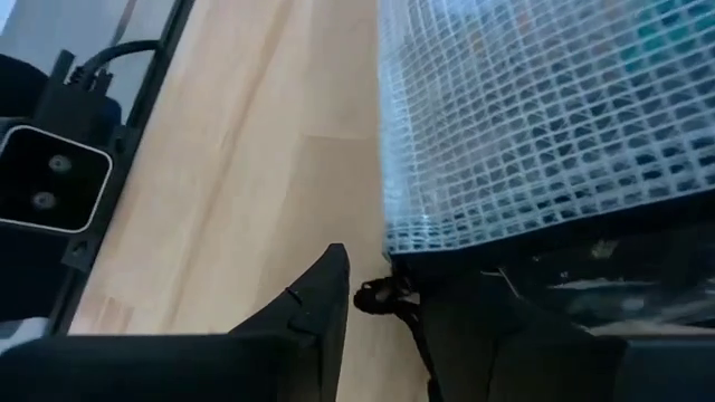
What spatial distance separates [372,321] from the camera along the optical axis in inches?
4.93

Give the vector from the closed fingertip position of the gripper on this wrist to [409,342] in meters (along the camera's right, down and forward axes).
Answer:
(0.007, 0.027, 0.009)

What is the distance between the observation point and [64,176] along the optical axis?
16.9cm

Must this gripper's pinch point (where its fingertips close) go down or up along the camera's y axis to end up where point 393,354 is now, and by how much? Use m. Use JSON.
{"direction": "down", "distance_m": 0.032}

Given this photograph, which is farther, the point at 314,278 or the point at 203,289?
the point at 203,289

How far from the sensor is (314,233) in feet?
0.481

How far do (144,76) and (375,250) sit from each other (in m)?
0.175

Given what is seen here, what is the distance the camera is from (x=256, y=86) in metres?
0.182

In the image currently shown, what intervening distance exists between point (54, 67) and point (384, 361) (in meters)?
0.200

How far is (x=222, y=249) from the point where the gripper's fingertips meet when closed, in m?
0.089

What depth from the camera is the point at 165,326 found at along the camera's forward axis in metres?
0.165

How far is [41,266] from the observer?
0.621ft

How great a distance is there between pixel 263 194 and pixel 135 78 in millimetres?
115

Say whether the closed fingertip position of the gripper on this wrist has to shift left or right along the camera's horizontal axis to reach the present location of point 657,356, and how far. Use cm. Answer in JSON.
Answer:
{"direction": "right", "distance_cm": 1.9}

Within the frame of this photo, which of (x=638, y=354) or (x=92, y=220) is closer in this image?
(x=638, y=354)

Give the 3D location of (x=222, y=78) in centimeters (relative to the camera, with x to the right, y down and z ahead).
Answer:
(-7.1, -6.6, 19.4)

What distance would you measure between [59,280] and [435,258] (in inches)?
8.15

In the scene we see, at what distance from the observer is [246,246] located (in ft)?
0.522

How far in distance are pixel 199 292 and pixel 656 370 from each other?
16.3 cm

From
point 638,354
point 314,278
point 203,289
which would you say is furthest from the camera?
point 203,289

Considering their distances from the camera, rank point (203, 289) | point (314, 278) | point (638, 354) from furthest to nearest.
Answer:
point (203, 289), point (314, 278), point (638, 354)

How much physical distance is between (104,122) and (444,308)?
194 mm

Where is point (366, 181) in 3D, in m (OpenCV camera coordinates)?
(0.005, -0.008, 0.144)

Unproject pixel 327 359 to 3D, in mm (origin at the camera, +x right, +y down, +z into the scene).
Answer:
(-5, 29, 66)

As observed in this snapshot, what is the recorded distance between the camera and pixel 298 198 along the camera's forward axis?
15.4 cm

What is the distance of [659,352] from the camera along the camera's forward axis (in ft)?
0.116

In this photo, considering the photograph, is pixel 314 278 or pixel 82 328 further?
pixel 82 328
